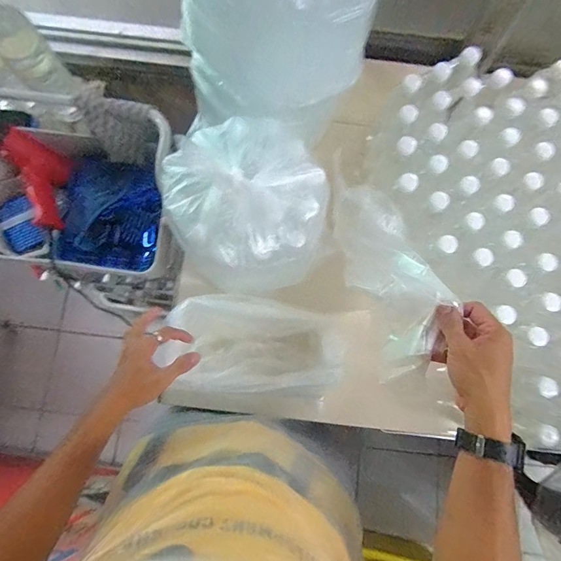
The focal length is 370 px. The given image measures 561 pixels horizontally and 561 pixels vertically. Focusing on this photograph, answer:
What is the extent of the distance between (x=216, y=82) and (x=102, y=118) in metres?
0.304

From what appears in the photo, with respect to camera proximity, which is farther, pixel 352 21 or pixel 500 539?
pixel 352 21

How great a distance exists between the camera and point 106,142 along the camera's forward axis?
77.7cm

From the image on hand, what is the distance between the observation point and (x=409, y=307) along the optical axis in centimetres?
46.2

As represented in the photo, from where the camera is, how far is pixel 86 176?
0.804m

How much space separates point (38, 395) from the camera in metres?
1.429

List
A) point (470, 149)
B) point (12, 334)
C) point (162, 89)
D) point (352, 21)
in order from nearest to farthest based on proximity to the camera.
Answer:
point (352, 21) < point (470, 149) < point (162, 89) < point (12, 334)

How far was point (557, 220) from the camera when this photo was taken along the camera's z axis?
55.1 cm

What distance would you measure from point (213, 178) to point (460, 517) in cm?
48.9

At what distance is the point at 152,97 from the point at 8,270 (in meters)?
0.966

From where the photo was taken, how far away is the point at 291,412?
0.645m

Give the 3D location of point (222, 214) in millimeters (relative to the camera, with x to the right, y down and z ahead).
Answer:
(-77, -88, 486)

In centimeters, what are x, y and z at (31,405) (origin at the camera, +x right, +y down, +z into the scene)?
(-96.3, 48.2, 141.4)

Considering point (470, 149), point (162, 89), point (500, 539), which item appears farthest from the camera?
point (162, 89)

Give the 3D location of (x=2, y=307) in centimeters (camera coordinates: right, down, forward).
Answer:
(-109.8, 10.7, 144.1)

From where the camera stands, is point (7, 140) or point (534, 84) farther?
point (7, 140)

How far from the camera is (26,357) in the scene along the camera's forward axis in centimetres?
141.5

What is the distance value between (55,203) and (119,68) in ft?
1.196

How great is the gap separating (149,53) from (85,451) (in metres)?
0.876

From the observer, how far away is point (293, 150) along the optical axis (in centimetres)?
54.7

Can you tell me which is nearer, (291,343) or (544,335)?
(544,335)

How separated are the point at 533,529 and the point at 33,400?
1756 mm

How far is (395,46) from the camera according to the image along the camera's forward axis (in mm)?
799
